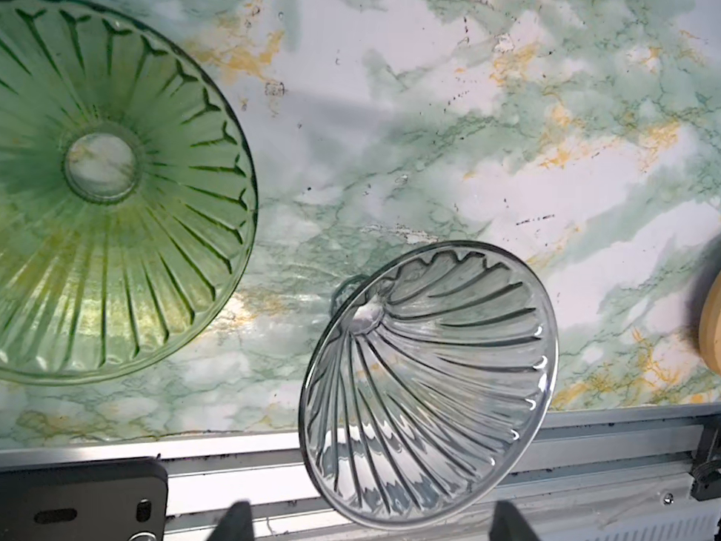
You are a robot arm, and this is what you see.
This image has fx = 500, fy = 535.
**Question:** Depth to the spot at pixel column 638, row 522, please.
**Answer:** 0.408 m.

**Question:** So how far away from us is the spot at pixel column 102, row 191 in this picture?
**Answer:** 0.202 m.

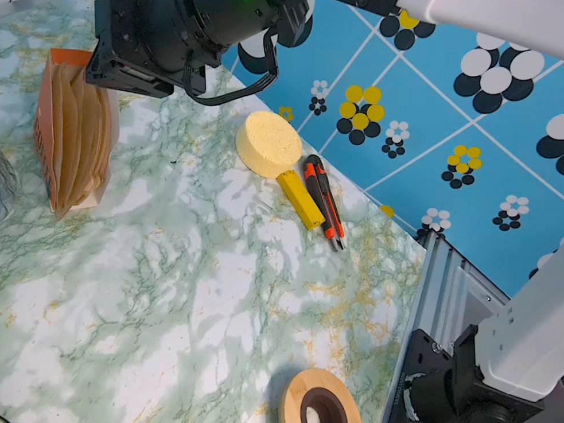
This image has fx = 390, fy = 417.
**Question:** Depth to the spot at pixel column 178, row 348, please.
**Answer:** 0.394 m.

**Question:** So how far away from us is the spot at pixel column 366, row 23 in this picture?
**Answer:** 0.630 m.

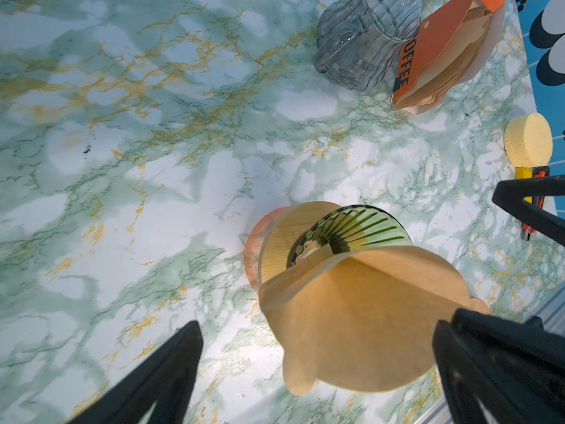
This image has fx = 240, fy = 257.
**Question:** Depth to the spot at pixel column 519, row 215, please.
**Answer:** 0.129 m.

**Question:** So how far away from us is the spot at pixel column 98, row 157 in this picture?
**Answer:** 0.246 m.

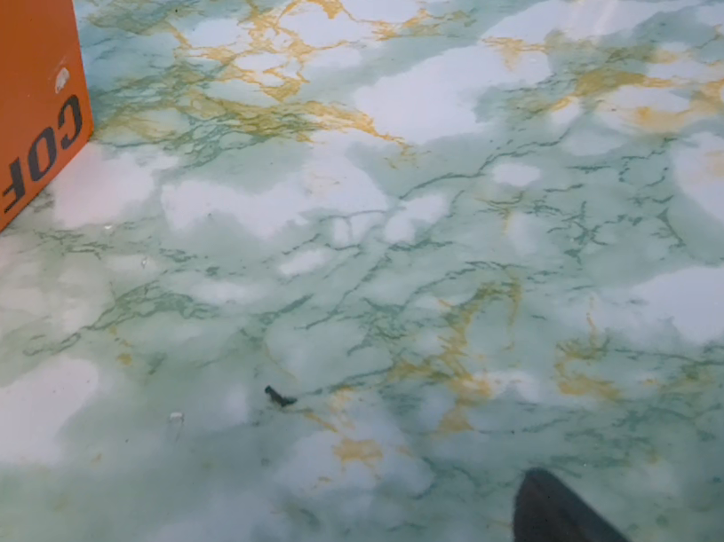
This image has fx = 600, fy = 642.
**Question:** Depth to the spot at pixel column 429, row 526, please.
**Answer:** 0.175 m.

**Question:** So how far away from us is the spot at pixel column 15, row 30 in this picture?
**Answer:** 0.153 m.

